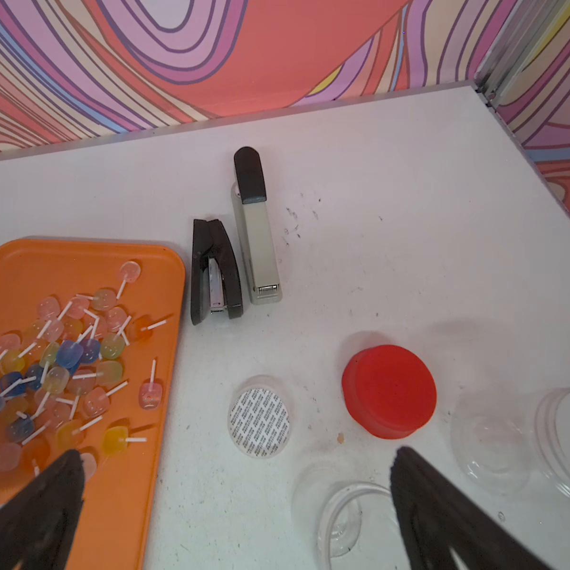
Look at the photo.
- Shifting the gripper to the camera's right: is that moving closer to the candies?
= no
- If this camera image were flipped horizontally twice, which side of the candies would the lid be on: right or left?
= right
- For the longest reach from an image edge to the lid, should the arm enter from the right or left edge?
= left
